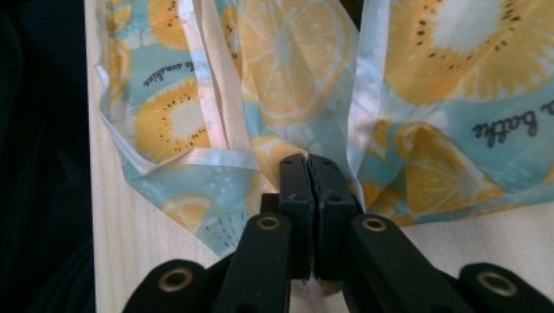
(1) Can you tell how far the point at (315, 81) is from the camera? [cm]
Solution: around 11.4 cm
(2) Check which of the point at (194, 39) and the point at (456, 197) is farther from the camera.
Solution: the point at (194, 39)
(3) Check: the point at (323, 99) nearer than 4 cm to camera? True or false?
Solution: false
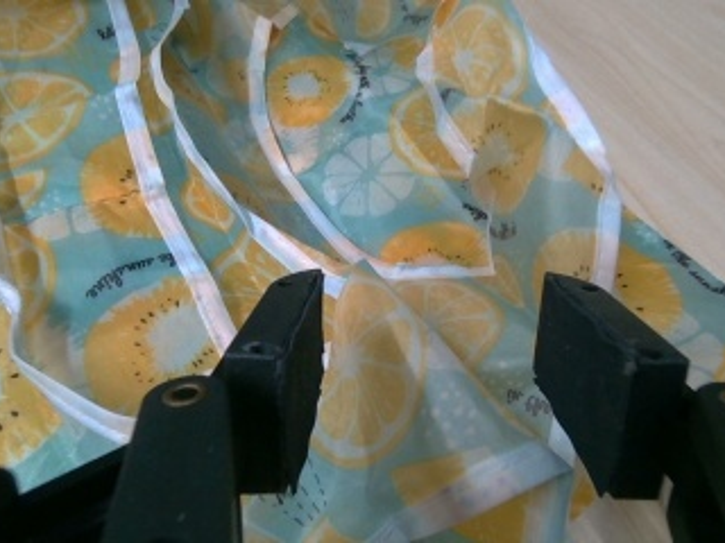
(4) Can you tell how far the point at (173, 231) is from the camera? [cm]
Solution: around 16.3 cm
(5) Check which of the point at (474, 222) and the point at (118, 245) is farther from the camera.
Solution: the point at (474, 222)
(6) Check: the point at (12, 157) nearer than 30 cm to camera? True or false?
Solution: true
